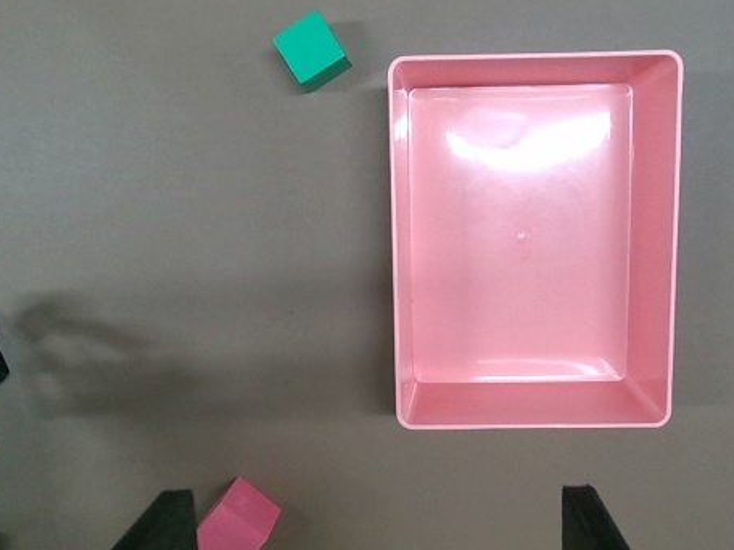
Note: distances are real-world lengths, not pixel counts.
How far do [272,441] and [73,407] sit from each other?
0.222 metres

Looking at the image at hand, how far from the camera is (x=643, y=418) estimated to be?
54.0 centimetres

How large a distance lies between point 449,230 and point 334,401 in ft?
0.714

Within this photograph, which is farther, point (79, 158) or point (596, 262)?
point (79, 158)

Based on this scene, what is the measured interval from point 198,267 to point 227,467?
0.721 feet

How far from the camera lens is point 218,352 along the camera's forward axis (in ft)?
2.208

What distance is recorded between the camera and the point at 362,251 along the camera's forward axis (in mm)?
637

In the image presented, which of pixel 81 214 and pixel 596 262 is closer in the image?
pixel 596 262

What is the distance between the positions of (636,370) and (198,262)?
0.457 meters

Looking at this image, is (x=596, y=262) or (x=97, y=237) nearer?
(x=596, y=262)

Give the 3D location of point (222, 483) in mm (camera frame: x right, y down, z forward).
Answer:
(-156, 228, 695)

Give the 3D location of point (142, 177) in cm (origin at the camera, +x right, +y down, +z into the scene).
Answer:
(-22.7, -10.0, 65.4)

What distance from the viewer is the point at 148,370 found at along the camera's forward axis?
0.686 metres

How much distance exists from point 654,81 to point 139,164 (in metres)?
0.504

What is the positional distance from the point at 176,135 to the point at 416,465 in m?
0.423

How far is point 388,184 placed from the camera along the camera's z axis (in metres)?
0.625

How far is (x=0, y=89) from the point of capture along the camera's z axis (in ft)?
2.162

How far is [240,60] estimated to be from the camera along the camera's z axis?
0.623 meters

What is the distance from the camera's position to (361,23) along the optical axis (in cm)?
60.3

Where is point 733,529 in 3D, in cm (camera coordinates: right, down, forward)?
(39.1, 27.3, 63.1)

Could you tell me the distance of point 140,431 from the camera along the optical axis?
69.8cm
